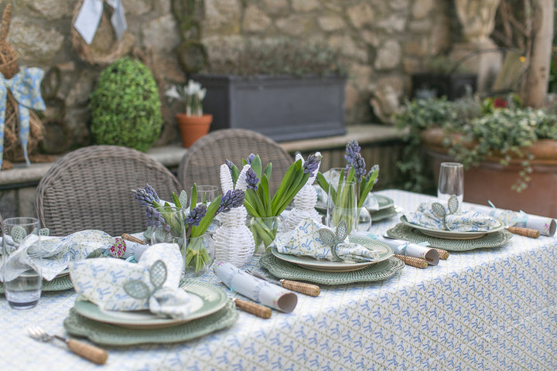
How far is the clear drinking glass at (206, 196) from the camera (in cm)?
131.8
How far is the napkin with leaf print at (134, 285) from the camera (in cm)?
100.1
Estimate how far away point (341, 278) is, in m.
1.23
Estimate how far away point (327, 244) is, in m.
1.27
